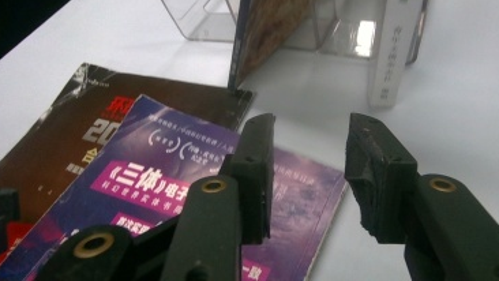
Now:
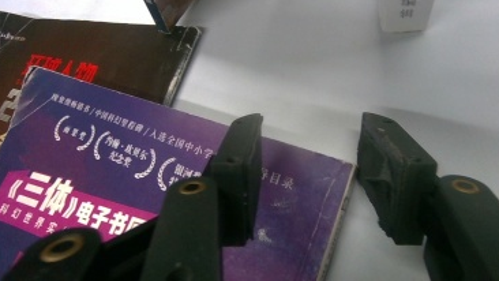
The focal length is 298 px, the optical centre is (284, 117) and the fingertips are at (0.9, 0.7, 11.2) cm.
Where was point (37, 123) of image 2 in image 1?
[136, 132]
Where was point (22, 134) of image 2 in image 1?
[124, 138]
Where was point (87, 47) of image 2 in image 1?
[165, 95]
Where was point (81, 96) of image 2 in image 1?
[170, 118]
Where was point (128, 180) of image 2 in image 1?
[205, 173]
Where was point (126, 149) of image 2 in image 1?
[203, 154]
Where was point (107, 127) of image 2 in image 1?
[189, 139]
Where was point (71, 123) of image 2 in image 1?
[162, 134]
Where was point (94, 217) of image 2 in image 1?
[178, 193]
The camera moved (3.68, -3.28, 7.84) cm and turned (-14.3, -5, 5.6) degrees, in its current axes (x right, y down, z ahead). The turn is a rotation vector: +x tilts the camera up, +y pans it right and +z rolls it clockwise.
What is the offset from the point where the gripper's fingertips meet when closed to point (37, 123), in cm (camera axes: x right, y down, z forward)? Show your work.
Match in image 1: (136, 132)
Lens distortion: small
Corrected for the turn = (136, 132) rotated by (14.3, 5, -5.6) degrees = (164, 71)
Shift in x = 164 - 37 = 127 px
Pixels from centre = 164 - 284 = -120 px
Depth = (focal length * move right - pixels from centre * move ahead) / shift = (298 * 3.68 - (-120) * 7.84) / 127 = (1096.64 - (-940.8)) / 127 = 2037.44 / 127 = 16.0 cm
Right of the camera: about -13.4 cm
Down from the camera: about 0.3 cm
Offset = (right, down, depth) - fingertips = (-13.4, 0.3, 16.0) - (0.9, 0.7, 11.2) = (-14.3, -0.4, 4.8) cm
Between the fingers? no
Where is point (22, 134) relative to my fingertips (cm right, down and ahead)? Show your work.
Match in image 1: (124, 138)
Lens distortion: small
Corrected for the turn = (124, 138) rotated by (14.3, 5, -5.6) degrees = (154, 78)
Shift in x = 154 - 22 = 132 px
Pixels from centre = 154 - 284 = -130 px
Depth = (focal length * move right - pixels from centre * move ahead) / shift = (298 * 3.68 - (-130) * 7.84) / 132 = (1096.64 - (-1019.2)) / 132 = 2115.84 / 132 = 16.0 cm
Right of the camera: about -14.3 cm
Down from the camera: about 0.9 cm
Offset = (right, down, depth) - fingertips = (-14.3, 0.9, 16.0) - (0.9, 0.7, 11.2) = (-15.2, 0.2, 4.8) cm
Between the fingers? no
